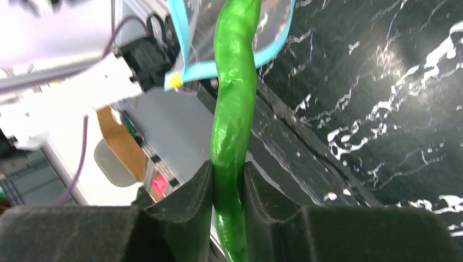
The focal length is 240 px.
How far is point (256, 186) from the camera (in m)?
0.099
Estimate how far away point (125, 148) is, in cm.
129.5
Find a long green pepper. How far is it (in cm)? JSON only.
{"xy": [240, 13], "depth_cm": 12.6}
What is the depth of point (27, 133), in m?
0.331
